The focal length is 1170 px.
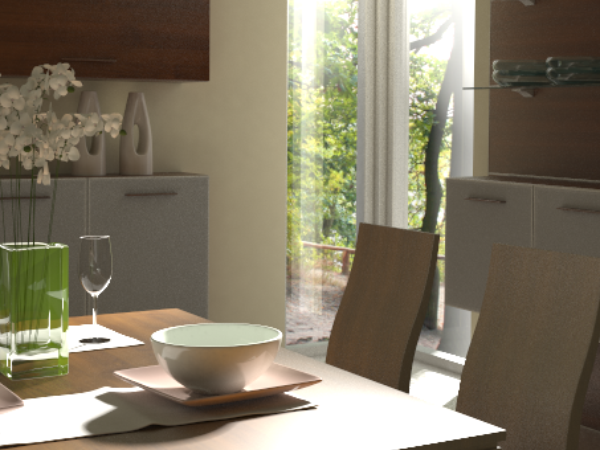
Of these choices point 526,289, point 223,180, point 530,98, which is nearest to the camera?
point 526,289

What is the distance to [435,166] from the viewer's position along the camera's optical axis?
240 inches

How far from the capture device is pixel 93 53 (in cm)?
528

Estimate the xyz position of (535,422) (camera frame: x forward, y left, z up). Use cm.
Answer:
(237, -48, -40)

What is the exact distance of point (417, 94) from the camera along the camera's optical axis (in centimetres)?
622

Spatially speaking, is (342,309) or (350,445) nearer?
(350,445)

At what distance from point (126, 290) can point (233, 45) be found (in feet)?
4.51

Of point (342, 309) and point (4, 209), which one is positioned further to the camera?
point (4, 209)

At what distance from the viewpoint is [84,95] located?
214 inches

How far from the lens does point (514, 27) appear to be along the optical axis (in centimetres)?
521

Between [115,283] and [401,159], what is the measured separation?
5.87ft

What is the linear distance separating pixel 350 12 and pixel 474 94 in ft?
3.71

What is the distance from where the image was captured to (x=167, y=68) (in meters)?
5.45

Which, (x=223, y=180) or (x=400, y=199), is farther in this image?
(x=400, y=199)

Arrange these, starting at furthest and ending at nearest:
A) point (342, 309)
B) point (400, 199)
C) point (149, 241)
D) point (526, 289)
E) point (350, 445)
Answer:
point (400, 199) → point (149, 241) → point (342, 309) → point (526, 289) → point (350, 445)

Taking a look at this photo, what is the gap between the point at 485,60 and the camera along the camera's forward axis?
5481 millimetres

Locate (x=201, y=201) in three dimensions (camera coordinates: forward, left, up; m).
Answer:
(5.58, 0.45, 0.11)

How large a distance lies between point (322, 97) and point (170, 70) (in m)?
1.14

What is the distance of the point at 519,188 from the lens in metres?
4.68

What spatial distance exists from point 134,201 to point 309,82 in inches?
53.2

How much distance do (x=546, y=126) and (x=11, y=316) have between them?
3.25m

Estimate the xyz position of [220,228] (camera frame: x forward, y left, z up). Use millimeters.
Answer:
(6010, 395, -14)

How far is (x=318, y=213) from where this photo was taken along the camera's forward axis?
252 inches
